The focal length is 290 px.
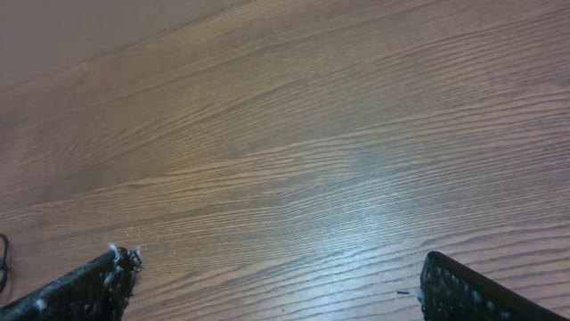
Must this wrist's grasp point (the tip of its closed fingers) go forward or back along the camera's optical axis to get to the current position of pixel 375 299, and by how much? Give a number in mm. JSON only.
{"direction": "forward", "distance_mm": 229}

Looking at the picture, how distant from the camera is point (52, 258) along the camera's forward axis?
1.586 feet

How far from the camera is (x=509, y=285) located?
0.29 m

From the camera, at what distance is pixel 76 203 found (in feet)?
1.71

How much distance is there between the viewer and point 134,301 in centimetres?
40.6

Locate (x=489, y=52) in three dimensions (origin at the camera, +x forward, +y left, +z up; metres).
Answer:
(0.409, -0.296, 0.153)

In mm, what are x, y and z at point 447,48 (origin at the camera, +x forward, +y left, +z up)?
(431, -249, 167)

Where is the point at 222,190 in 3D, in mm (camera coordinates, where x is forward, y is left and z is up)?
(443, 92, -47)

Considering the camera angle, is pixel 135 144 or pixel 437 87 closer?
pixel 437 87

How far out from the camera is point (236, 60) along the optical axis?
21.90 inches

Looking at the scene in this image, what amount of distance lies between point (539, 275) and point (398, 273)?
0.13 meters

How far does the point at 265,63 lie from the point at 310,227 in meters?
0.31

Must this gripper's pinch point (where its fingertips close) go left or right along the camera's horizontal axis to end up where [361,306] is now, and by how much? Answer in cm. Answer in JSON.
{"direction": "right", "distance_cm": 8.9}

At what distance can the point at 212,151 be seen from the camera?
0.48 metres

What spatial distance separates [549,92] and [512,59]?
0.07m

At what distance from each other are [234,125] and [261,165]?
0.10m

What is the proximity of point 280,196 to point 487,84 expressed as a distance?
323 mm

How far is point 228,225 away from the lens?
41.5 centimetres

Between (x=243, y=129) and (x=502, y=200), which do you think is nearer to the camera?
(x=502, y=200)

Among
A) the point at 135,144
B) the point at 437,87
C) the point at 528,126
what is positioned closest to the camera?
the point at 528,126

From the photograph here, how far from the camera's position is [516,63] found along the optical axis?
1.280 feet

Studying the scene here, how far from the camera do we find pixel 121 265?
8.3 centimetres

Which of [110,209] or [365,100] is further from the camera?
[110,209]

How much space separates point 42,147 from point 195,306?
52.1 centimetres

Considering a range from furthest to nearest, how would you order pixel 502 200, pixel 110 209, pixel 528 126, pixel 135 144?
pixel 135 144, pixel 110 209, pixel 528 126, pixel 502 200

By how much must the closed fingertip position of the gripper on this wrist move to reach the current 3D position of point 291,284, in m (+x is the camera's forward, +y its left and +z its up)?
(0.261, -0.012, -0.120)

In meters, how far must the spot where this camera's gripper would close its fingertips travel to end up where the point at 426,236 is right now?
0.30
